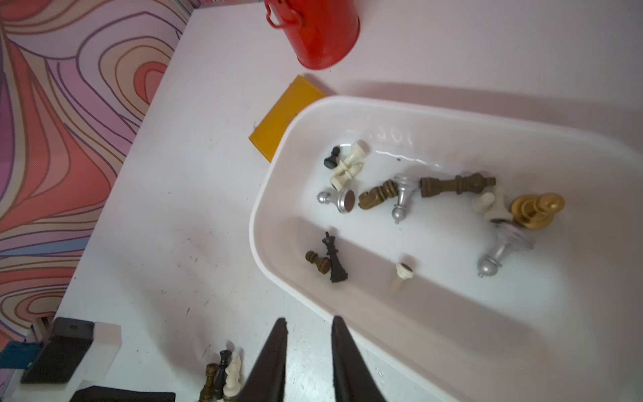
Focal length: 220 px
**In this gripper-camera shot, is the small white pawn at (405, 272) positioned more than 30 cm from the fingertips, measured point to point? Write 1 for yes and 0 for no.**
0

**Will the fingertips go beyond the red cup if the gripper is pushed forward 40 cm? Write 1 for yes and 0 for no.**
1

